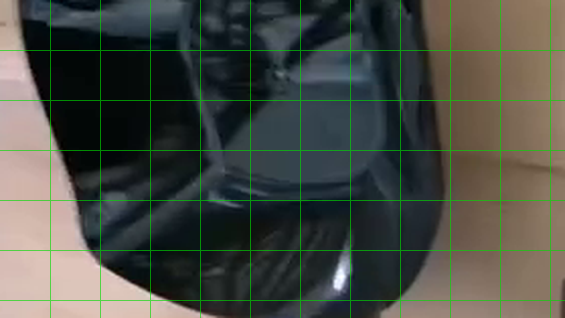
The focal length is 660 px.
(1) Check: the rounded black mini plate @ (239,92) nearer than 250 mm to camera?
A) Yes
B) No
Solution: A
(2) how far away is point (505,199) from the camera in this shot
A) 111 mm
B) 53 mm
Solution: A
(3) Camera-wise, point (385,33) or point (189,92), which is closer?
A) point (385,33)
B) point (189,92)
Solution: A
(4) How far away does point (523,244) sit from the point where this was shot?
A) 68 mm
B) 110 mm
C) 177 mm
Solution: B
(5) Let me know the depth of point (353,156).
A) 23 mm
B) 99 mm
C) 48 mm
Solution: B
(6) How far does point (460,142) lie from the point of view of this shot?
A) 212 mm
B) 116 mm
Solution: B
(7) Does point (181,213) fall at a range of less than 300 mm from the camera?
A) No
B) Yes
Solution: B
